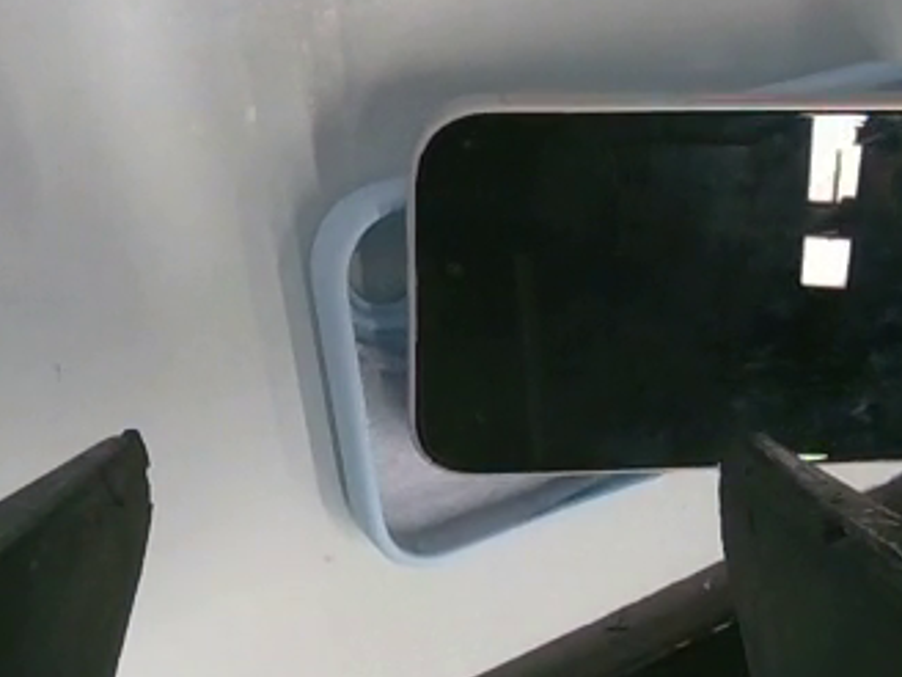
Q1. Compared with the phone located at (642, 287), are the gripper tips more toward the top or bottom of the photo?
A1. bottom

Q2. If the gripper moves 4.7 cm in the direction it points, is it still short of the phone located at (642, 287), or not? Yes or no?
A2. no

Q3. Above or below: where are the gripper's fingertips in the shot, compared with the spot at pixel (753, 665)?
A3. above

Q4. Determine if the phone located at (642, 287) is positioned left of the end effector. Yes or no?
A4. no

